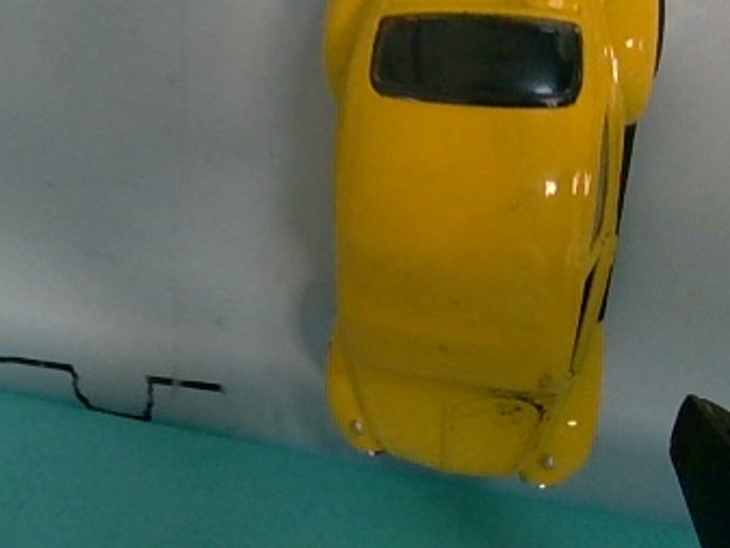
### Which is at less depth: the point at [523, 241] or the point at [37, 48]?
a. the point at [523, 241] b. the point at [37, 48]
a

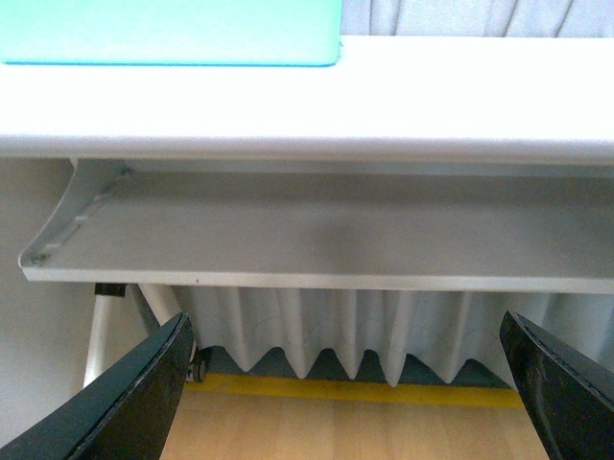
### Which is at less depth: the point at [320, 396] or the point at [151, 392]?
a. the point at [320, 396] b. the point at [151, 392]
b

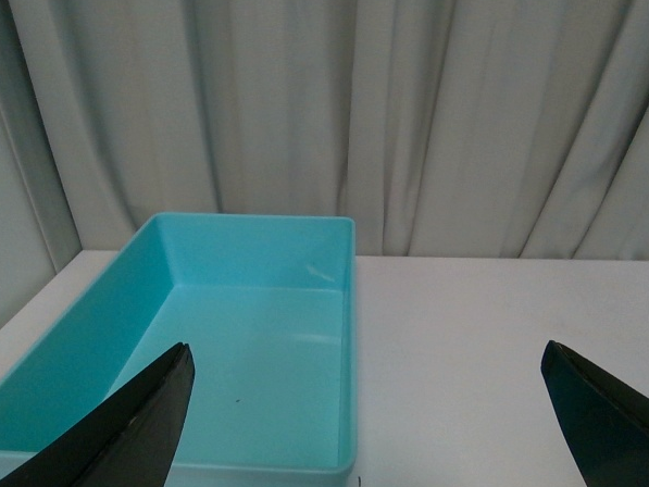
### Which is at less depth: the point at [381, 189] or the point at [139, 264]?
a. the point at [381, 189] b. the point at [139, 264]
b

